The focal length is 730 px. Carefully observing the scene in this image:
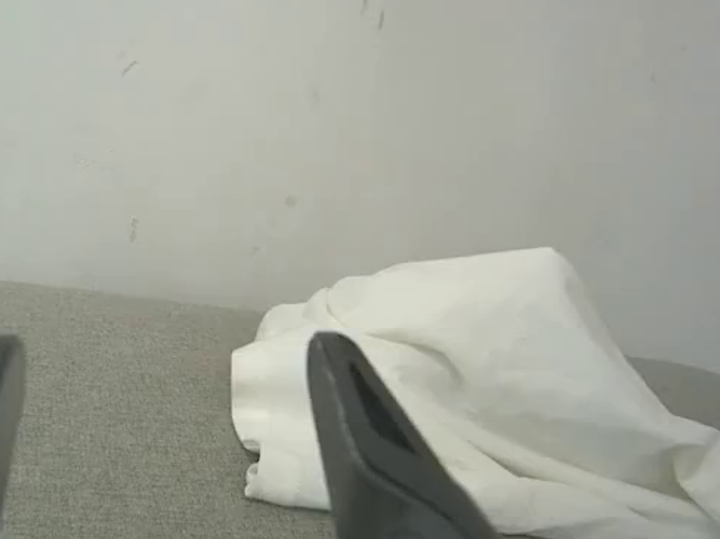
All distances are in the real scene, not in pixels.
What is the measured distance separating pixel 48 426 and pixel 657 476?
0.284 meters

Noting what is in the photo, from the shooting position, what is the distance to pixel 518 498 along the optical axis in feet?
1.122

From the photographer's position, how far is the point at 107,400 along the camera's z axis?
32.9cm

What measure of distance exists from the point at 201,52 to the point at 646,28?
36.8 centimetres

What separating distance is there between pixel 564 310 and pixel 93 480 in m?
0.227

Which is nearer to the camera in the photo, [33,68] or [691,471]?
[691,471]

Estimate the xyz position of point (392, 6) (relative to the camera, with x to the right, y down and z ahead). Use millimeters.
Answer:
(23, -197, 563)

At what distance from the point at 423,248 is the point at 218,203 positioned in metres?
0.193

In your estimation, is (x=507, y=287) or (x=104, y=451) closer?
(x=104, y=451)

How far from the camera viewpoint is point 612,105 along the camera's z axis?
2.219 ft

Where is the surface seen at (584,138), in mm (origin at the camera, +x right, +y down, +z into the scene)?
(186, -112, 681)

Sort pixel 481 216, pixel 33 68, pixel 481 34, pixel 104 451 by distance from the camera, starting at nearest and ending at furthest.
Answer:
1. pixel 104 451
2. pixel 33 68
3. pixel 481 34
4. pixel 481 216

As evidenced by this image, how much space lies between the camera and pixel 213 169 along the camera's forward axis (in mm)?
570

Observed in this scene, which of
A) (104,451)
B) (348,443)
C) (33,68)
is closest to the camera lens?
(348,443)

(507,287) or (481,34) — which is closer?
(507,287)

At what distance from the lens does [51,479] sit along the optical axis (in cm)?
26.8

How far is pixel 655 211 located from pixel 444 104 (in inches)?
9.93

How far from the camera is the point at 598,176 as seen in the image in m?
0.707

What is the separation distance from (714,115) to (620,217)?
116mm

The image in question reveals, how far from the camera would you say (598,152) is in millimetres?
694

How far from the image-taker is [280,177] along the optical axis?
1.951 feet

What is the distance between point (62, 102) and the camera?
1.647 feet

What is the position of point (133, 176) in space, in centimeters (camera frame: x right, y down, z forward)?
(-17.4, -7.2, 54.8)
